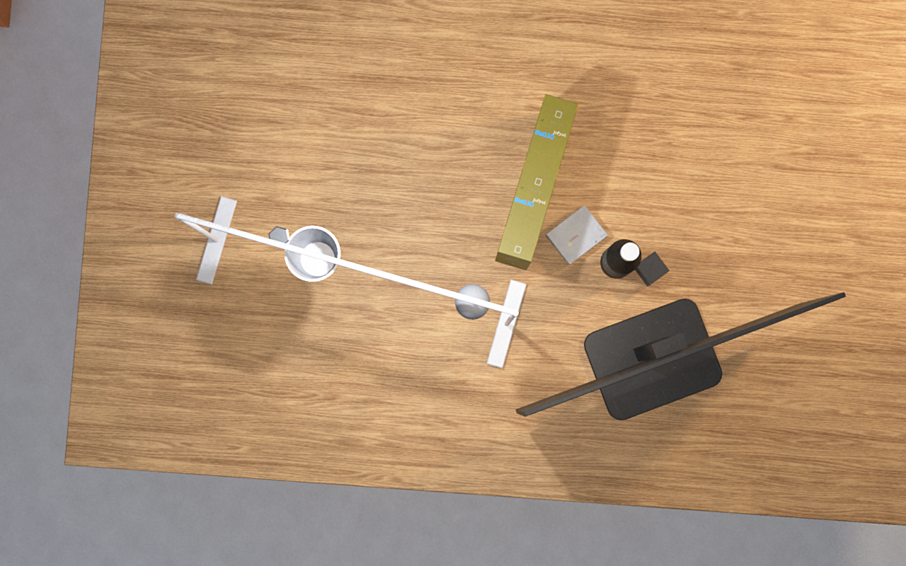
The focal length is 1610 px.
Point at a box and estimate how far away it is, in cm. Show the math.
Position in the image: (536, 182)
Opposite edges: (511, 265), (561, 99)
Size in pixels = √((561 - 511)² + (265 - 99)²) = 173 px
Actual size ≈ 30.0 cm
Distance from the camera = focal length × actual size / size in pixels = 1610 × 30.0 / 173 = 279.2 cm
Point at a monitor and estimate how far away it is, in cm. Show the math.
Position in the image: (668, 378)
Opposite edges: (516, 410), (814, 299)
Size in pixels = √((814 - 516)² + (410 - 299)²) = 318 px
Actual size ≈ 55.0 cm
Distance from the camera = focal length × actual size / size in pixels = 1610 × 55.0 / 318 = 278.5 cm
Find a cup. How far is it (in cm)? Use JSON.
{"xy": [316, 245], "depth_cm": 266.0}
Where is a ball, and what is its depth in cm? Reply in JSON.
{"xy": [472, 308], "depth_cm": 255.9}
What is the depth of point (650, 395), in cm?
292.7
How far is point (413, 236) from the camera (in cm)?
295.6
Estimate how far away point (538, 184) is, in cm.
276.1
